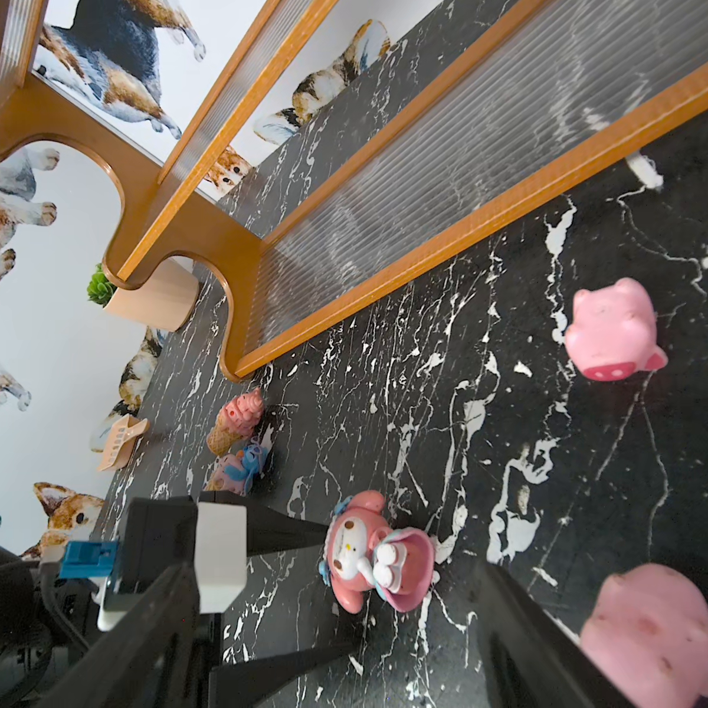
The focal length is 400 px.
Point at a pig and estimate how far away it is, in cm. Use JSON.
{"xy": [613, 331], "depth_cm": 16.3}
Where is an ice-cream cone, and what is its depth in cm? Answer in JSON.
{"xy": [236, 419], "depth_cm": 37.9}
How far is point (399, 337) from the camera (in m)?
0.298
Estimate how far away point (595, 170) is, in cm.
20.9
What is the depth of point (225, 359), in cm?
42.5
